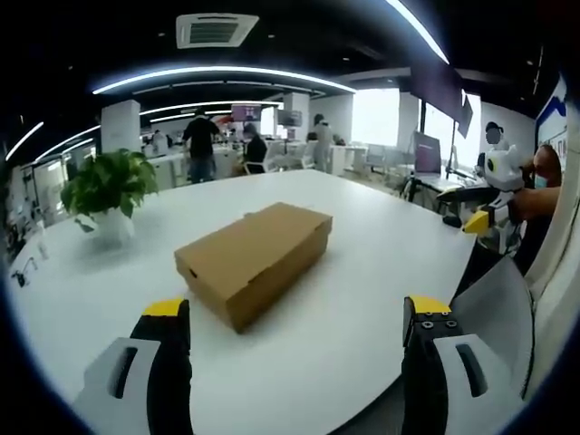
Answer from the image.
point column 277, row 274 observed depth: 293 millimeters.
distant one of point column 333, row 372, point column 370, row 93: Point column 370, row 93.
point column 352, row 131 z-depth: 5363 millimeters.
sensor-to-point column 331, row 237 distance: 521 millimeters.
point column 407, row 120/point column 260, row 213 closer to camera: Point column 260, row 213.
